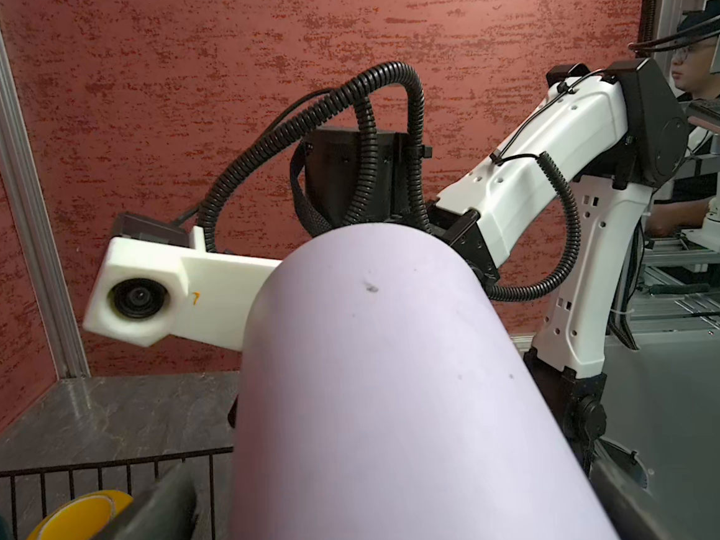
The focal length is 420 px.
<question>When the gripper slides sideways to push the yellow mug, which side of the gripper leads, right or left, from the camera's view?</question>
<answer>left</answer>
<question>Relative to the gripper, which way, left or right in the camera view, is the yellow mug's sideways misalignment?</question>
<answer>left</answer>
